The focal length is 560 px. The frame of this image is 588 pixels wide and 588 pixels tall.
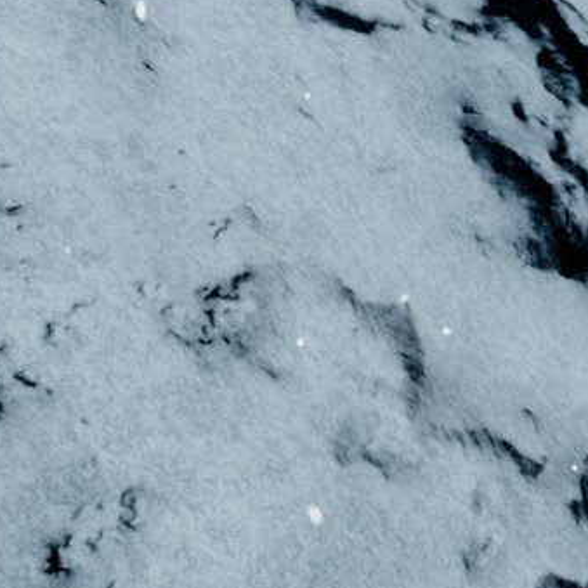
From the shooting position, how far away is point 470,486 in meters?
3.91

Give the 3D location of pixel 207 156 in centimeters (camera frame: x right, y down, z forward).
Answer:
(-68, -101, 426)

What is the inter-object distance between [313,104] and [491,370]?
2758mm

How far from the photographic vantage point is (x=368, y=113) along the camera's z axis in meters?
5.51

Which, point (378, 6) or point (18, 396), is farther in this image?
point (378, 6)

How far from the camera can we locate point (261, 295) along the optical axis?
378 cm

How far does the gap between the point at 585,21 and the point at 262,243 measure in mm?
6561

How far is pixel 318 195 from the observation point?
15.4ft

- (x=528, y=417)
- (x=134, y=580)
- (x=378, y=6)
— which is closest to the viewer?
(x=134, y=580)

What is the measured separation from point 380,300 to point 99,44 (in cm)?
291

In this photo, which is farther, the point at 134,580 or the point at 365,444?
the point at 365,444

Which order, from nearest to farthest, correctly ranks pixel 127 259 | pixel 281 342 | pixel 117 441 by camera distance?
pixel 117 441, pixel 127 259, pixel 281 342

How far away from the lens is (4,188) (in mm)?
3328

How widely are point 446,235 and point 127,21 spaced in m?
3.25

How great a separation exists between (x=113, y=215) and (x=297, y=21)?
309cm

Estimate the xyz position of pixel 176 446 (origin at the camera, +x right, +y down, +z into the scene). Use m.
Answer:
(-0.68, 0.88, 3.04)

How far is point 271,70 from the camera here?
5.10m

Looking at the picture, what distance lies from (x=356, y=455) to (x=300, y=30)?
4.04m

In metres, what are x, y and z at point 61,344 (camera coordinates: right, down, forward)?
(-1.32, 0.29, 2.99)

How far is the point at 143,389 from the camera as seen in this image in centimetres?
310

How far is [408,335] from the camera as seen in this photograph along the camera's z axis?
441cm

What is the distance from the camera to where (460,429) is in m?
4.14

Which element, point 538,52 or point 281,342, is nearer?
point 281,342
